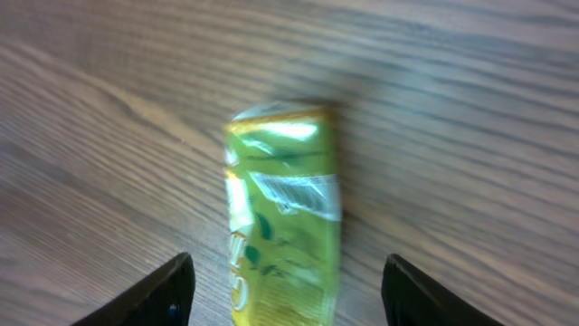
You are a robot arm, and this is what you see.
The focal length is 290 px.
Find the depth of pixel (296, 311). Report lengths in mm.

about 134 millimeters

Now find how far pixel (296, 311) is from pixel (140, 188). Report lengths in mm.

about 130 millimeters

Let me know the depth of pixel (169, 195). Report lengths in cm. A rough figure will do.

about 19 centimeters

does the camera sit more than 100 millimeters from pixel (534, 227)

yes

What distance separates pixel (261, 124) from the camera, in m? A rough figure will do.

about 0.13 meters

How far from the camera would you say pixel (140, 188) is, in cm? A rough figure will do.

about 20 centimeters

